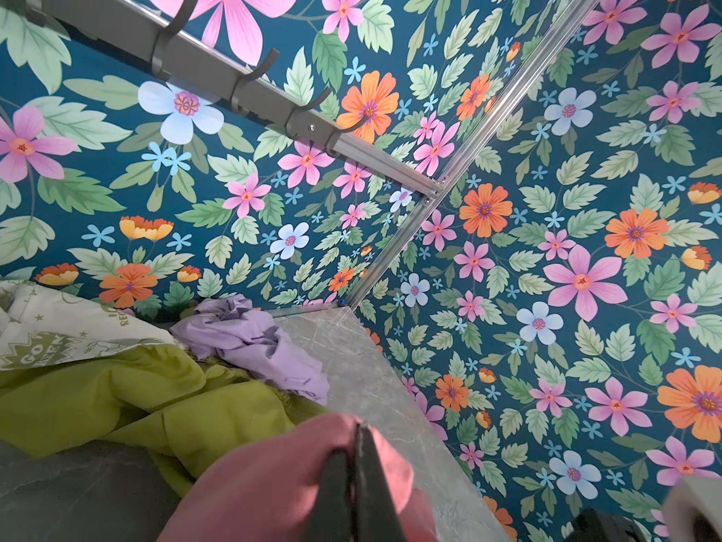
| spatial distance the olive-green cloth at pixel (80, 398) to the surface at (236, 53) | 37.5 centimetres |
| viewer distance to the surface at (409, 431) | 68.7 centimetres |
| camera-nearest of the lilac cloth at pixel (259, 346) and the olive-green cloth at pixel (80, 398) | The olive-green cloth |
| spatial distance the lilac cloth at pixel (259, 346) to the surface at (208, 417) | 12.0 centimetres |
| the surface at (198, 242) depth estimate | 47.2 centimetres |
